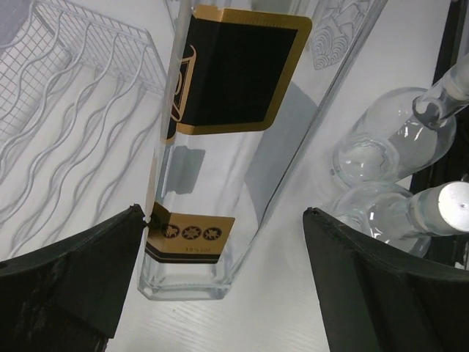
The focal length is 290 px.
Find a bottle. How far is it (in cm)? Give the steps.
Position in the image: (404, 132)
Opposite edges: (389, 92), (425, 166)
Apparent size = √((425 − 389)² + (166 − 92)²) = 82 px
Physical size ≈ 8.7 cm
Distance from the camera = focal length × physical size / apparent size = 290 × 8.7 / 82 = 30.8 cm
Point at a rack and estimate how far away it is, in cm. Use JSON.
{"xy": [83, 75], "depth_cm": 47.6}
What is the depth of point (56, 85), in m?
0.470
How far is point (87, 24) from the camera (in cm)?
36.0
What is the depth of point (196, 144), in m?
0.116
